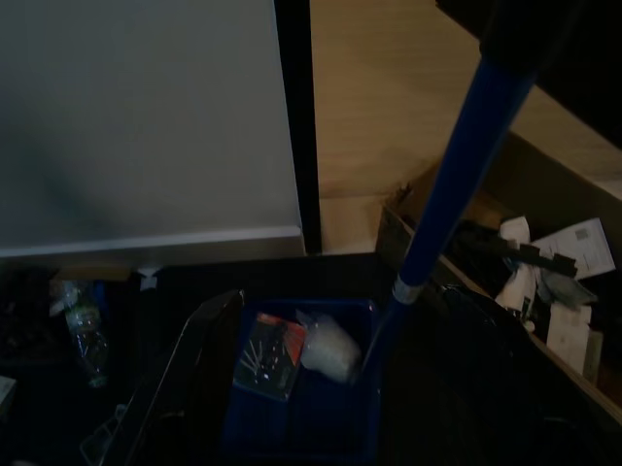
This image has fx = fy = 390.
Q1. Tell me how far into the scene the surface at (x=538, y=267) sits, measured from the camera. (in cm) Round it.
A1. 63 cm

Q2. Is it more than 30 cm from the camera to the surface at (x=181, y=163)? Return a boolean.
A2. true

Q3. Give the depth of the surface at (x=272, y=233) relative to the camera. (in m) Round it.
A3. 0.70 m

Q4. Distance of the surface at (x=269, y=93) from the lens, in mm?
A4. 445 mm

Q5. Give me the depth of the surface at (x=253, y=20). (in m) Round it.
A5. 0.37 m

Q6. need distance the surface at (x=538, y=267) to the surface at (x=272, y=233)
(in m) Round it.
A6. 0.45 m

